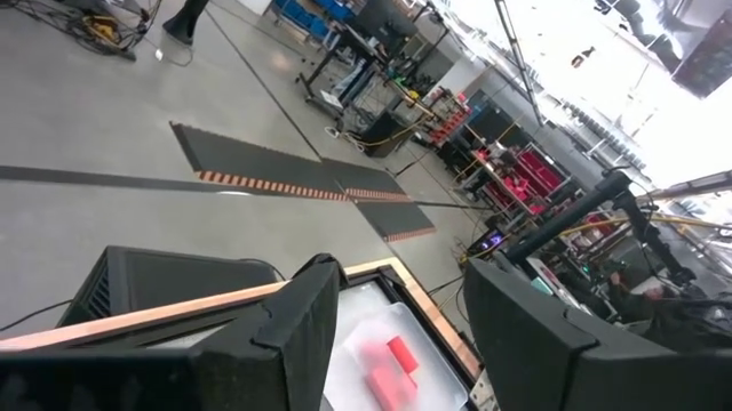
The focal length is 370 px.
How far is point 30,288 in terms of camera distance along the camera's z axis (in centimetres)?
110.6

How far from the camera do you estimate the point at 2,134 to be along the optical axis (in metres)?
1.400

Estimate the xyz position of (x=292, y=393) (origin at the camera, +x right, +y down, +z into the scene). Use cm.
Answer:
(-1.3, 3.2, 6.4)

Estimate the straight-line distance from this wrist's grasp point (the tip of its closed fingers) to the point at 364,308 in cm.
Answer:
58.6

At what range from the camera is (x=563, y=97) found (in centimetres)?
488.6

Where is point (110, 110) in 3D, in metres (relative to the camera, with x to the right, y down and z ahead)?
(-1.345, -0.512, 1.903)

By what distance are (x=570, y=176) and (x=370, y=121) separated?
9.432ft

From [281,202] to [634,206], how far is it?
1896mm

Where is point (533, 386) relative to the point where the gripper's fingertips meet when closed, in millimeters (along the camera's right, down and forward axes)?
(21, 15, -39)

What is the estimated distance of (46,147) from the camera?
1488 millimetres

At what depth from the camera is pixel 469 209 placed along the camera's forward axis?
575.7 cm

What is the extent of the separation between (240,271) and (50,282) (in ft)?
2.168

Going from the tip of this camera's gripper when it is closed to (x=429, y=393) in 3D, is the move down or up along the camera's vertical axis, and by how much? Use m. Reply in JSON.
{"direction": "down", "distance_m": 0.292}

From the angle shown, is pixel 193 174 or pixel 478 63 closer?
pixel 193 174

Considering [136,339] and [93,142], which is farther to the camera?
[93,142]

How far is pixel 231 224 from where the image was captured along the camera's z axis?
192.5 centimetres

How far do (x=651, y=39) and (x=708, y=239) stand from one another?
2632 millimetres

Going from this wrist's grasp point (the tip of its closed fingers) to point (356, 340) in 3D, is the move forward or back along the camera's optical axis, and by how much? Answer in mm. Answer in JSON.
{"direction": "forward", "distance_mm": 486}

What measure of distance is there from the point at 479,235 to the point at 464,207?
2.243 feet

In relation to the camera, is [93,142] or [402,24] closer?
[93,142]

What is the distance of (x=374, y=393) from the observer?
542mm

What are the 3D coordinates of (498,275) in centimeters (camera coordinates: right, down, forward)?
(3.2, 1.7, 9.2)

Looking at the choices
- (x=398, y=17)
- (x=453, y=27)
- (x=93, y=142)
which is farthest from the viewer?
(x=453, y=27)

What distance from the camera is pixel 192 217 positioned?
176.7 cm

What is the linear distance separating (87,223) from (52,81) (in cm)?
89.6

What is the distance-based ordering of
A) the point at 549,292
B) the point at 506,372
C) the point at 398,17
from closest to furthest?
the point at 506,372
the point at 549,292
the point at 398,17

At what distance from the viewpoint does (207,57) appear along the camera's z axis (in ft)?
10.370
